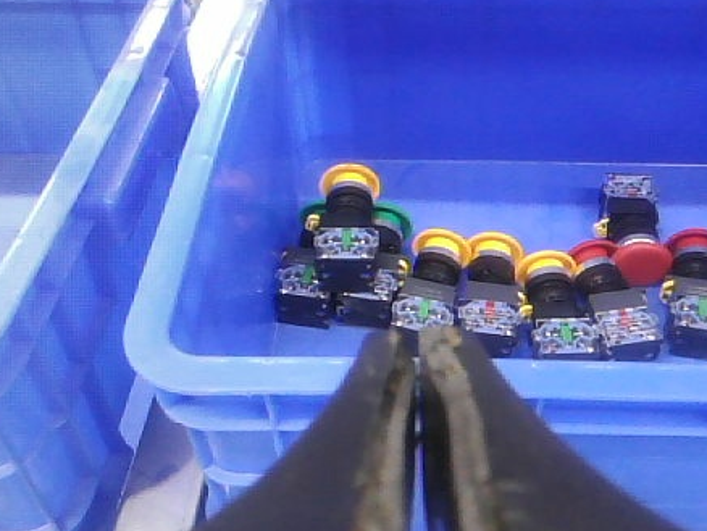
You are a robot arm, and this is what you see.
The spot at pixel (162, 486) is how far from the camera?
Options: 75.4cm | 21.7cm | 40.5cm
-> 40.5cm
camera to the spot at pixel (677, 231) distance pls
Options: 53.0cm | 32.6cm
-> 53.0cm
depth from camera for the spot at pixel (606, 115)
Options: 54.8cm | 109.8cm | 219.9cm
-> 54.8cm
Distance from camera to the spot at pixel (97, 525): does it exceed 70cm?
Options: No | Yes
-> No
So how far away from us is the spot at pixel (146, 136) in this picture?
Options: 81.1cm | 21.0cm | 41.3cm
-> 41.3cm
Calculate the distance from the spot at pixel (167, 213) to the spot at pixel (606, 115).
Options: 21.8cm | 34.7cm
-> 34.7cm
